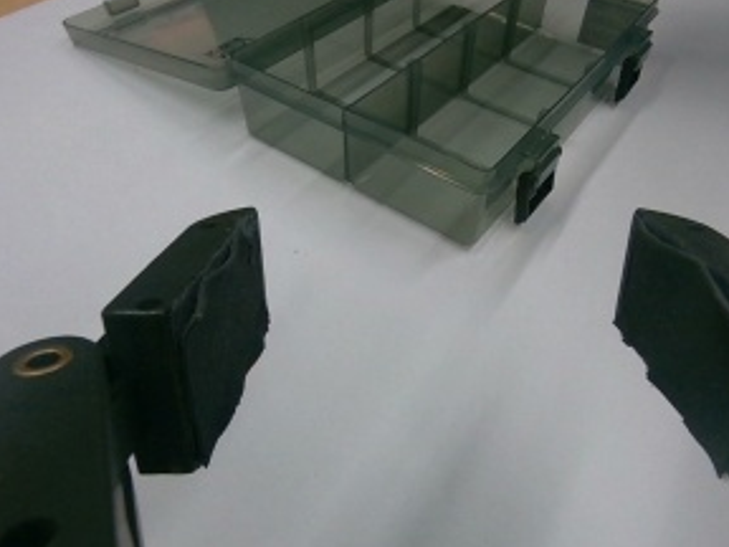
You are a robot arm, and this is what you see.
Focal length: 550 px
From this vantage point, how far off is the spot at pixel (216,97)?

29.3cm

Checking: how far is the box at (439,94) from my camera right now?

27.6cm

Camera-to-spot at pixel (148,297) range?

7.7cm

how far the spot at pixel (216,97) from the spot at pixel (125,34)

8.8cm

